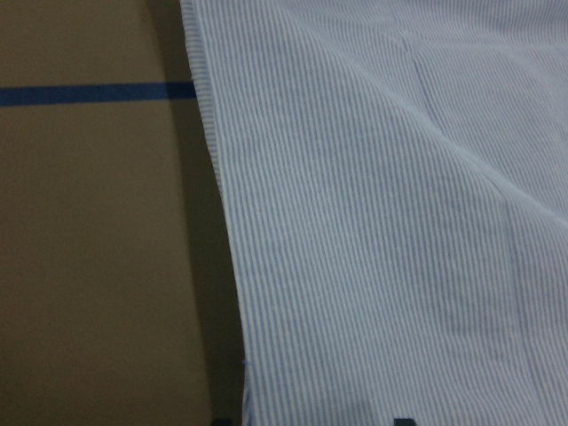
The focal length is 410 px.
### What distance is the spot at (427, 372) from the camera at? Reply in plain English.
From where the picture was taken, the spot at (427, 372) is about 17.5 cm away.

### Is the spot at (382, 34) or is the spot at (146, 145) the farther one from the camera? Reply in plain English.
For the spot at (382, 34) versus the spot at (146, 145), the deeper object is the spot at (382, 34).

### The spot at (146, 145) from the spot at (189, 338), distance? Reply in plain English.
The straight-line distance between the spot at (146, 145) and the spot at (189, 338) is 8.8 cm.

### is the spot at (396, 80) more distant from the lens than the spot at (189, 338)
Yes

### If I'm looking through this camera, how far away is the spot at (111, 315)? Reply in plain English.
Measured from the camera, the spot at (111, 315) is 16.1 cm away.

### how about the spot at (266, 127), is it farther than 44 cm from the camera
No

